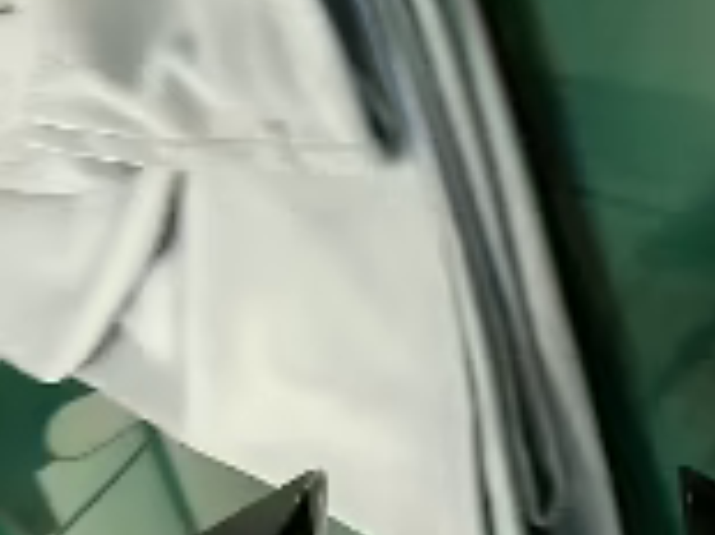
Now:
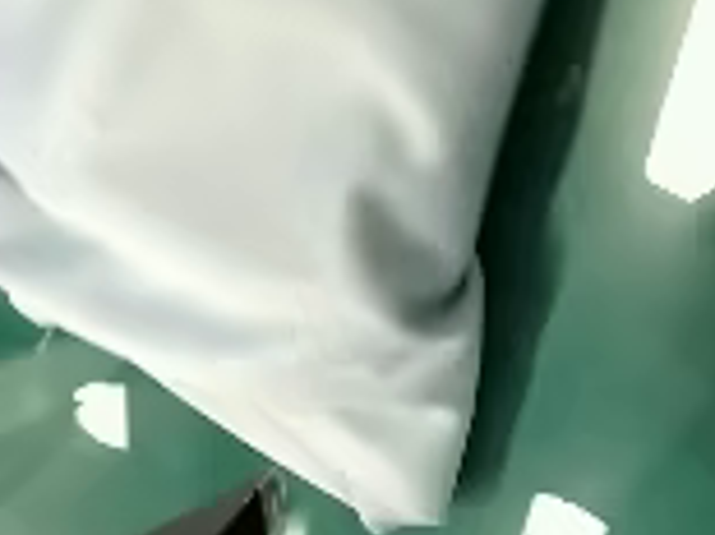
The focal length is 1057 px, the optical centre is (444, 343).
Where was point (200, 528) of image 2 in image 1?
on the gripper
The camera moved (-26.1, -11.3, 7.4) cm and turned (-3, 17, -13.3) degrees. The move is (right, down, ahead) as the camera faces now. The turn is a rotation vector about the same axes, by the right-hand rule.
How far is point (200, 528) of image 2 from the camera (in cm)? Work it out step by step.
Same point in image 1: it moves with the camera, so can't triangulate
Estimated depth ≈ 14.5 cm
